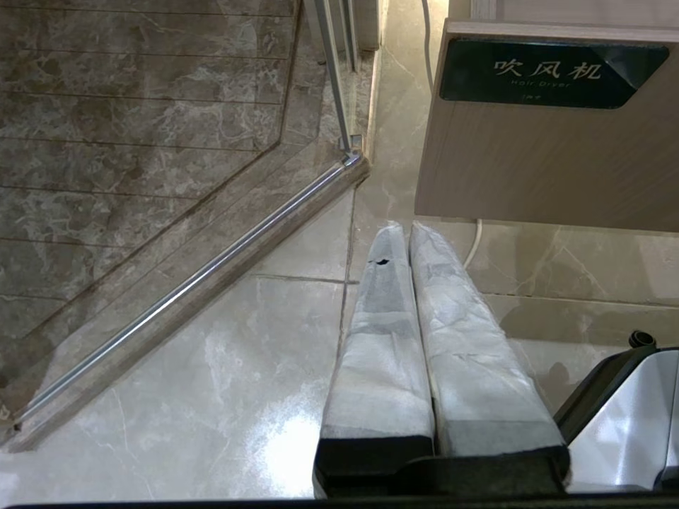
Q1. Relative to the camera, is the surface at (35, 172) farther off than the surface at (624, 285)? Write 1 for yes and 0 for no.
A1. 1

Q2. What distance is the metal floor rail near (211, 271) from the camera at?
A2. 24.4 inches

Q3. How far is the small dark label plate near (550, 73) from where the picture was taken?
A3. 8.5 inches

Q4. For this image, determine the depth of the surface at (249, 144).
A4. 27.3 inches

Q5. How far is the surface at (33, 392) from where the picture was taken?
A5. 24.0 inches

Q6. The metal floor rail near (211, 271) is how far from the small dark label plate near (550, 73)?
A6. 19.6 inches

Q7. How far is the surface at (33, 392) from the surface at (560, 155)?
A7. 26.5 inches

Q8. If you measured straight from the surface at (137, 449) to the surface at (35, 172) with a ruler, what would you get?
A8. 17.0 inches

